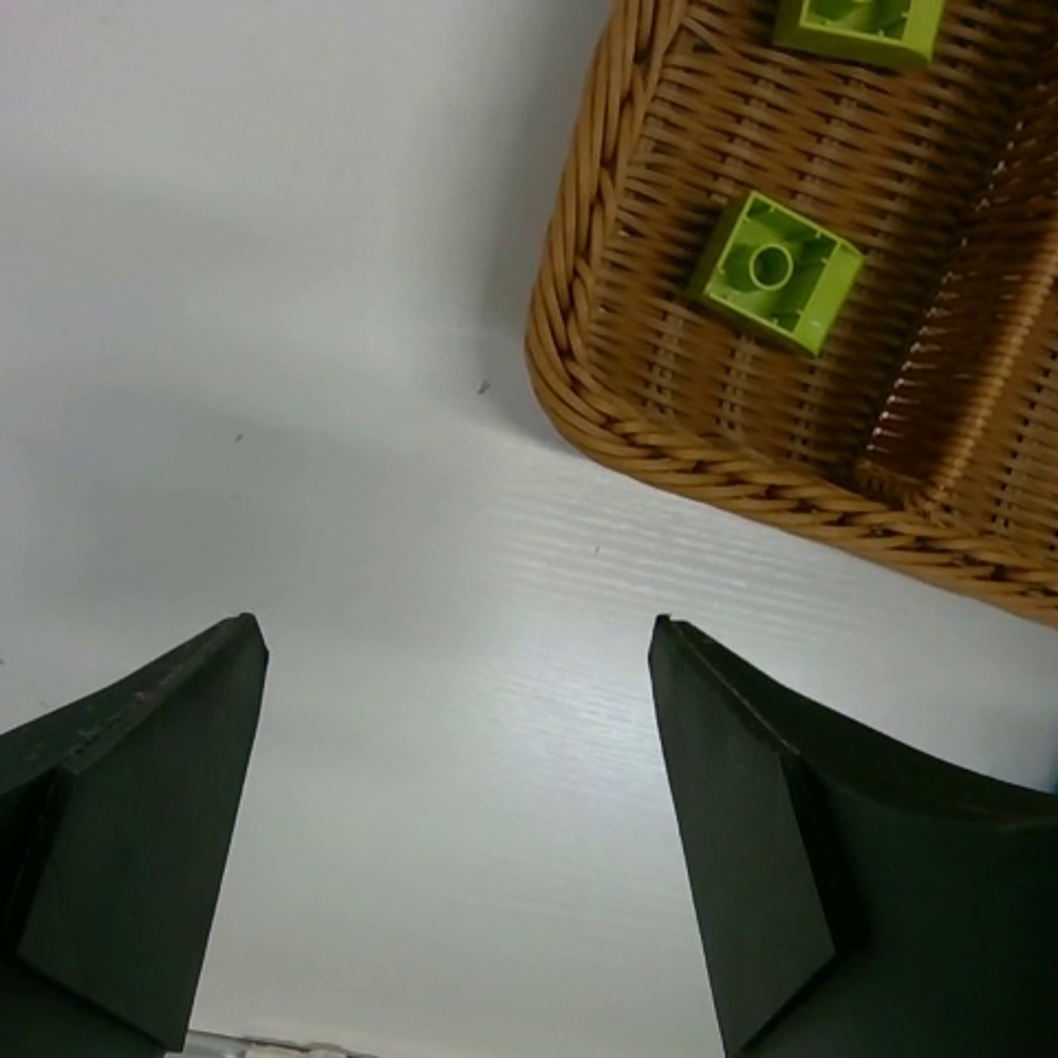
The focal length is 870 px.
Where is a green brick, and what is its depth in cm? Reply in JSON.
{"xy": [772, 270], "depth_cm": 25.6}
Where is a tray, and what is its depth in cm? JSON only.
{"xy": [1006, 181], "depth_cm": 25.6}
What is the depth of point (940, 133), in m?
0.265
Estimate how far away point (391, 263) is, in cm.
27.1
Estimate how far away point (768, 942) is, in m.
0.092
